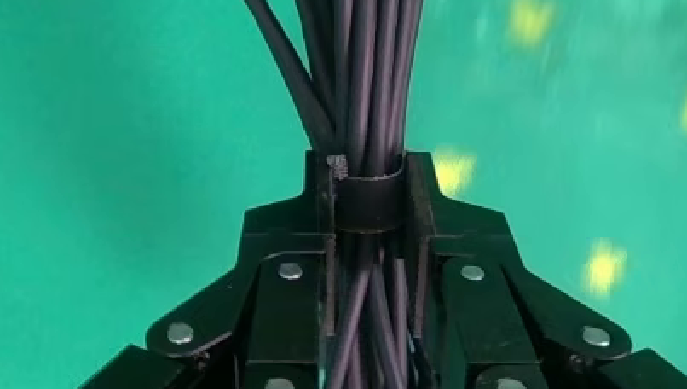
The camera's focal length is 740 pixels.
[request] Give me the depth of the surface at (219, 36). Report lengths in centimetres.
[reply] ~26.2 centimetres
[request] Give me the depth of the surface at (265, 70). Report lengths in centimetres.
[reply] ~26.3 centimetres
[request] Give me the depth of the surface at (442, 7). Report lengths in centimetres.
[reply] ~24.8 centimetres
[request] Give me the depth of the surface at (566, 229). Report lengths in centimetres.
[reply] ~26.0 centimetres
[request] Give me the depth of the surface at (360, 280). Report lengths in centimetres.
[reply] ~15.5 centimetres
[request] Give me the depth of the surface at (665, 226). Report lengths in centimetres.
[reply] ~25.3 centimetres
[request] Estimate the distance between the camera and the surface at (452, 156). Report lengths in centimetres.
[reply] ~26.0 centimetres
